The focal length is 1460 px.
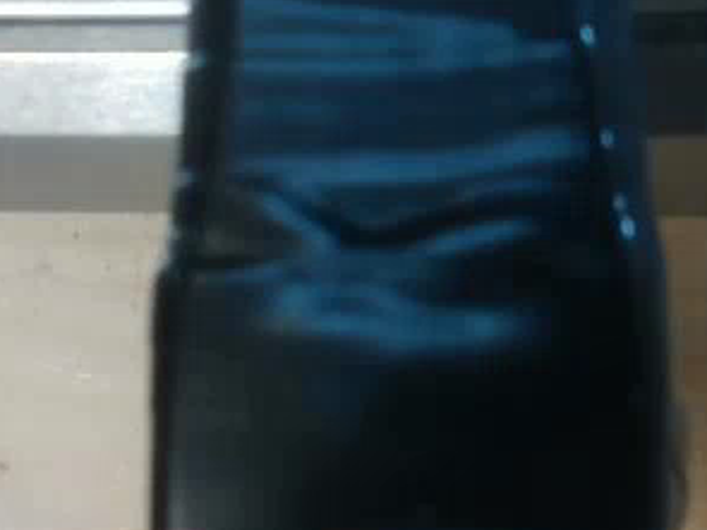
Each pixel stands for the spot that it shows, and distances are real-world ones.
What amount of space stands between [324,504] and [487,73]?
2.8cm

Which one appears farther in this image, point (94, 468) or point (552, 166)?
point (94, 468)

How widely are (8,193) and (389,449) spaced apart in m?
0.144

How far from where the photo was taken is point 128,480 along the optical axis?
238 millimetres

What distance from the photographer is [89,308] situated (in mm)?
241

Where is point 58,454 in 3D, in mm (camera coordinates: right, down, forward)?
(-48, 31, 240)

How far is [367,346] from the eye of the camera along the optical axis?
83 mm

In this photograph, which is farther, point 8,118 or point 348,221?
point 8,118

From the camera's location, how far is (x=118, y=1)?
18.6 cm

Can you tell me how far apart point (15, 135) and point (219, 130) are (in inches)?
4.45

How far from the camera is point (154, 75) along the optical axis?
18.8 cm

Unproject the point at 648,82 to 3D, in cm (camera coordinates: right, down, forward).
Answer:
(3.6, -2.2, 17.7)

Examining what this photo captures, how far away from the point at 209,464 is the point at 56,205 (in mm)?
144

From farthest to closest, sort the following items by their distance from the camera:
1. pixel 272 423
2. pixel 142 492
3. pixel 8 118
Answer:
pixel 142 492 → pixel 8 118 → pixel 272 423

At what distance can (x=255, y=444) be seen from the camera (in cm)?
8.2

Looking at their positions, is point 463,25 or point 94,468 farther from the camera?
point 94,468

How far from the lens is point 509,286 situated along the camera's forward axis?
8.5 centimetres

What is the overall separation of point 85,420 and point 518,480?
167mm

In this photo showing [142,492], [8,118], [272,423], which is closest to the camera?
[272,423]

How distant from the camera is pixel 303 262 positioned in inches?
3.33

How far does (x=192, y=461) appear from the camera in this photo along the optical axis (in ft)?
0.268

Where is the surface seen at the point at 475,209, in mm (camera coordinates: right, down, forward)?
(7, -3, 86)
